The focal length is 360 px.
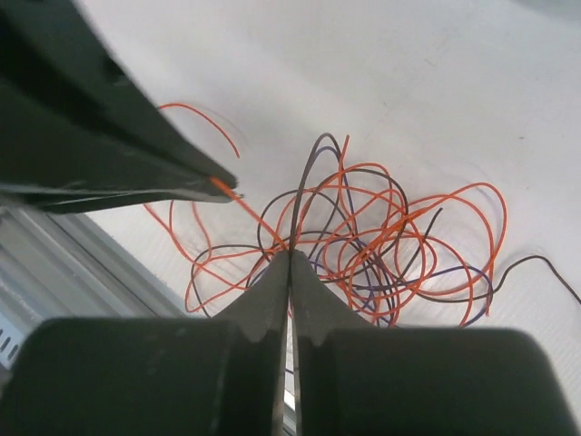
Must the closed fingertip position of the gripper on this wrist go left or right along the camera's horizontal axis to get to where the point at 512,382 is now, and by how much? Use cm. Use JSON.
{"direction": "right", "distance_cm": 2.1}

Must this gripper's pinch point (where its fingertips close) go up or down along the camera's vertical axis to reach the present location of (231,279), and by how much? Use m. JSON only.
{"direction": "down", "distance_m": 0.029}

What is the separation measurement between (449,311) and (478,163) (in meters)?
0.11

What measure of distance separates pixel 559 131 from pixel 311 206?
0.18 m

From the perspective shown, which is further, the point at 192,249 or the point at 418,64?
the point at 192,249

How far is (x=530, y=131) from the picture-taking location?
25.0cm

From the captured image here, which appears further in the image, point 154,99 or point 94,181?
point 154,99

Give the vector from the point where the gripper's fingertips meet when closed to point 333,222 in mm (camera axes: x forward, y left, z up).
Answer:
(125, -34, 17)

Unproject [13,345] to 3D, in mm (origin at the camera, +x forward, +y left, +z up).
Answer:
(331, 263, -116)

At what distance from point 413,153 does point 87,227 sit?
0.937 feet

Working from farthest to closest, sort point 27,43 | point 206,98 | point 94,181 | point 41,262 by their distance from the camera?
1. point 41,262
2. point 206,98
3. point 94,181
4. point 27,43

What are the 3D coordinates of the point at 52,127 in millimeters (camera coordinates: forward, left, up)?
(86, 59, 23)

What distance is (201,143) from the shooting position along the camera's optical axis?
296 mm

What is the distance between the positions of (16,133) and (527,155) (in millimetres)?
288

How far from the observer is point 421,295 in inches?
10.32

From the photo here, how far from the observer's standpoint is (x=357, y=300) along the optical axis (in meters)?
0.27

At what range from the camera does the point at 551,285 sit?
0.25 meters

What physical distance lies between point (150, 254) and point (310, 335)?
0.882 feet

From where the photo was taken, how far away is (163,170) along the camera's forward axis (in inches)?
5.05

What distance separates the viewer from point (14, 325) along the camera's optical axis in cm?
33.1

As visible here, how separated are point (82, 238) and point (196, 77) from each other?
0.18 meters

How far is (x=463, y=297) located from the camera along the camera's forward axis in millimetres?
257

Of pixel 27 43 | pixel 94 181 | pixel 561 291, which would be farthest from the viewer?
pixel 561 291

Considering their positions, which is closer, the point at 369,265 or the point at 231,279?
the point at 369,265

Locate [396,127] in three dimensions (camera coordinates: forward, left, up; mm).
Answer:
(267, -79, 72)

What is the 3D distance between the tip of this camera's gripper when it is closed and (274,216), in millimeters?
137

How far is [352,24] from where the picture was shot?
27.4 centimetres
